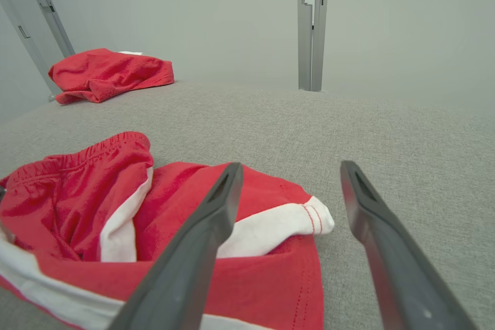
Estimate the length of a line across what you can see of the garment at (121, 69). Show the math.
Actual span ≈ 18.6 cm
Edges: (58, 86), (159, 59)
Span in pixels = sqrt((159 - 58)^2 + (86 - 59)^2) = 105 px
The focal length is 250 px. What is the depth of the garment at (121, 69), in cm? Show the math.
Distance from the camera = focal length * actual span / span in pixels = 250 * 18.6 / 105 = 44.3 cm
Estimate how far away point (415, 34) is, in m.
0.585
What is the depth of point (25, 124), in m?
0.382
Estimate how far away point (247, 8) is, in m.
0.685
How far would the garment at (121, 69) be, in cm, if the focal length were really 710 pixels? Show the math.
Distance from the camera = focal length * actual span / span in pixels = 710 * 18.6 / 105 = 125.8 cm
